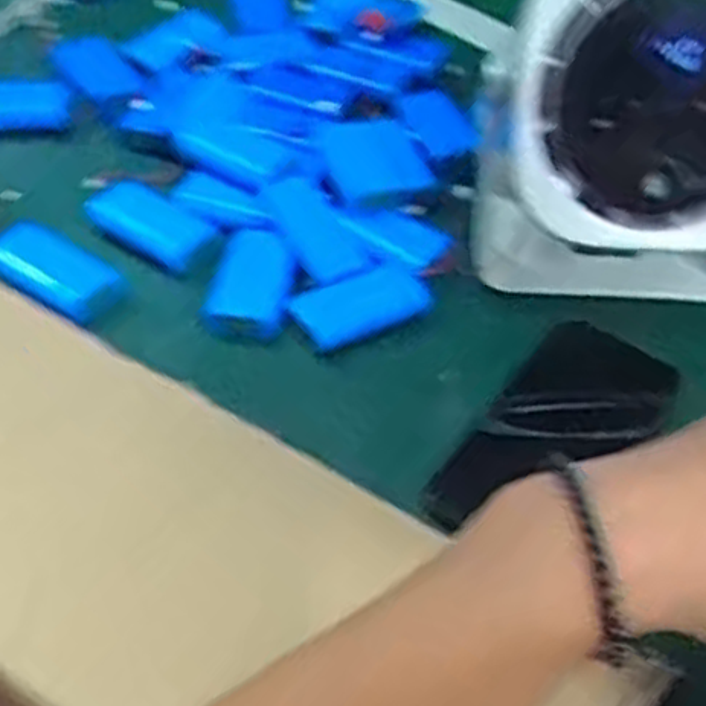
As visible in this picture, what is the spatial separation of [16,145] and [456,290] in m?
0.310

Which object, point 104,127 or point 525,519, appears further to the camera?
point 104,127

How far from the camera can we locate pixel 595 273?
559 millimetres

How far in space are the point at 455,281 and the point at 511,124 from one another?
8.8cm

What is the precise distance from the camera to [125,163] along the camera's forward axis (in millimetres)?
641

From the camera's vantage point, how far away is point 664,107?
0.479 metres

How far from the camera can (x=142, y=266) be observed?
1.907ft

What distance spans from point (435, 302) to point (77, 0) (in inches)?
15.93

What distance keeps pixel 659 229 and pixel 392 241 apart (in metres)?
0.153

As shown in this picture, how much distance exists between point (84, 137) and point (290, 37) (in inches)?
6.34

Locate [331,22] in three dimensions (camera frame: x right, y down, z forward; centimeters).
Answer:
(-1.4, -22.7, 72.5)

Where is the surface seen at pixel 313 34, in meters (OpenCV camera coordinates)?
(-0.027, -0.219, 0.726)

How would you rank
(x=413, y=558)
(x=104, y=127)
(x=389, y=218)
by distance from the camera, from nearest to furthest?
(x=413, y=558)
(x=389, y=218)
(x=104, y=127)

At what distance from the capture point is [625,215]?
1.651ft

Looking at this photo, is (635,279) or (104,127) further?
(104,127)

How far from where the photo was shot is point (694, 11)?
0.473 meters

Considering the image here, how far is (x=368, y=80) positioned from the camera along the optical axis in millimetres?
700

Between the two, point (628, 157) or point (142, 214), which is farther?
point (142, 214)

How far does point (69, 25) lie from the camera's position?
769mm

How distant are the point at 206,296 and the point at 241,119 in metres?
0.152

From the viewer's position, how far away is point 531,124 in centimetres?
49.4

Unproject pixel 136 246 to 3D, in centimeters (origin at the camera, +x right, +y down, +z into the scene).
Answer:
(-12.0, -5.9, 58.8)

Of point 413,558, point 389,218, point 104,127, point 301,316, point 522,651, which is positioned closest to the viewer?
point 522,651
